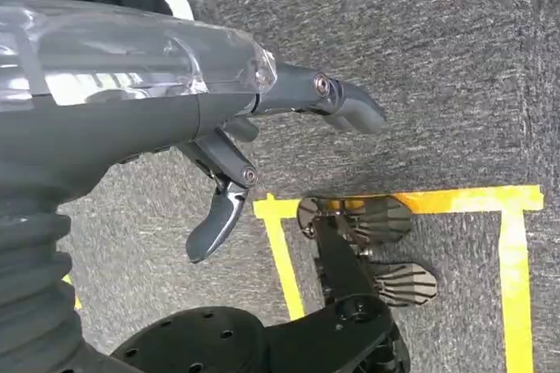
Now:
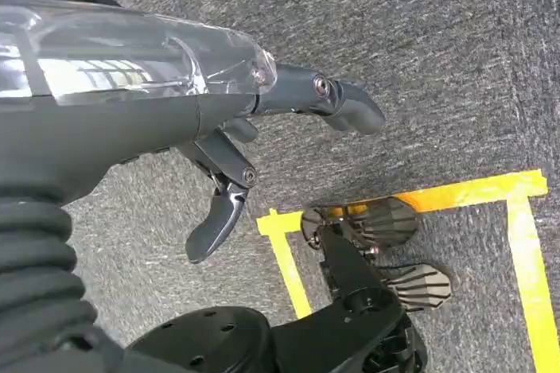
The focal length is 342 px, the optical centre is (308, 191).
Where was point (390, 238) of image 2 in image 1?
[383, 235]
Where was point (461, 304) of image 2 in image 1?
[445, 304]
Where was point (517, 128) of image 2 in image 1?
[522, 142]
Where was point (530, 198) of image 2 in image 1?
[525, 212]
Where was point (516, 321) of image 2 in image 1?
[495, 325]
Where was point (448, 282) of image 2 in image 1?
[435, 283]
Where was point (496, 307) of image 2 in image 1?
[478, 310]
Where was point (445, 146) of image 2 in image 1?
[449, 152]
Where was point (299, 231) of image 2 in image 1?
[294, 219]
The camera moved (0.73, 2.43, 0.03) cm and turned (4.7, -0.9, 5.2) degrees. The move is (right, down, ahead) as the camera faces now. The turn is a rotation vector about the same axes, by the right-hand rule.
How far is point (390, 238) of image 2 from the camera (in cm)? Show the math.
Same point in image 1: (383, 235)
Lens distortion: small
Without the rotation = (383, 235) rotated by (-4.7, 0.9, -5.2) degrees = (395, 257)
Disparity in y = 257 − 238 = 19 px
Pixels from centre = 257 − 191 = 66 px
Depth = (focal length × move down − pixels from centre × move ahead) / disparity = (342 × 2.43 − 66 × 0.03) / 19 = (831.06 − 1.98) / 19 = 829.08 / 19 = 43.6 cm
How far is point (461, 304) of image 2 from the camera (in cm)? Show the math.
Same point in image 1: (445, 304)
Lens distortion: small
Without the rotation = (445, 304) rotated by (-4.7, 0.9, -5.2) degrees = (467, 323)
Disparity in y = 323 − 304 = 19 px
Pixels from centre = 323 − 191 = 132 px
Depth = (focal length × move down − pixels from centre × move ahead) / disparity = (342 × 2.43 − 132 × 0.03) / 19 = (831.06 − 3.96) / 19 = 827.1 / 19 = 43.5 cm
